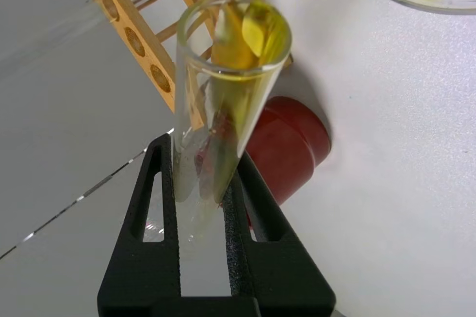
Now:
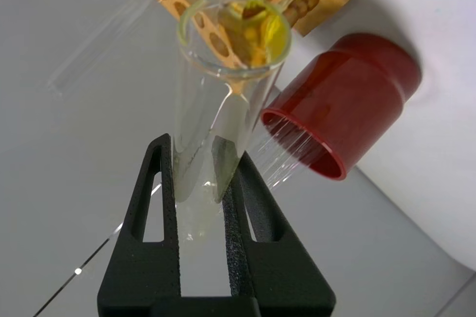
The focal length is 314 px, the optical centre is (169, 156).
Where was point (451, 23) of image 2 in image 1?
[357, 110]
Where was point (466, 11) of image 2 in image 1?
[368, 104]
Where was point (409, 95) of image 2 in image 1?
[320, 161]
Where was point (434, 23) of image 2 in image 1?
[345, 106]
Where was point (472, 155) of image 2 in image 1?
[358, 219]
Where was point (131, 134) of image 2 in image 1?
[60, 143]
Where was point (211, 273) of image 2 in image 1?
hidden
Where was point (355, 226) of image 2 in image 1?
hidden
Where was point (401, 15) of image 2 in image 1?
[322, 92]
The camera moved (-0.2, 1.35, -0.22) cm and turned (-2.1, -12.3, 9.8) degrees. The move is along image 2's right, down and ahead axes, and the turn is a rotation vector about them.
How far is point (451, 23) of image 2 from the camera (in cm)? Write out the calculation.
In image 1: (357, 110)
Lens distortion: small
With the camera's turn undone = (357, 110) rotated by (2.1, 12.3, -9.8) degrees = (451, 45)
Disparity in y = 45 - 23 = 22 px
Pixels from centre = 45 - 156 = -111 px
Depth = (focal length × move down - pixels from centre × move ahead) / disparity = (314 × 1.35 - (-111) × (-0.22)) / 22 = (423.9 - 24.42) / 22 = 399.48 / 22 = 18.2 cm
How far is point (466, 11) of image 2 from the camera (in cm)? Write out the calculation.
In image 1: (368, 104)
Lens distortion: small
With the camera's turn undone = (368, 104) rotated by (2.1, 12.3, -9.8) degrees = (465, 35)
Disparity in y = 35 - 11 = 24 px
Pixels from centre = 35 - 156 = -121 px
Depth = (focal length × move down - pixels from centre × move ahead) / disparity = (314 × 1.35 - (-121) × (-0.22)) / 24 = (423.9 - 26.62) / 24 = 397.28 / 24 = 16.6 cm
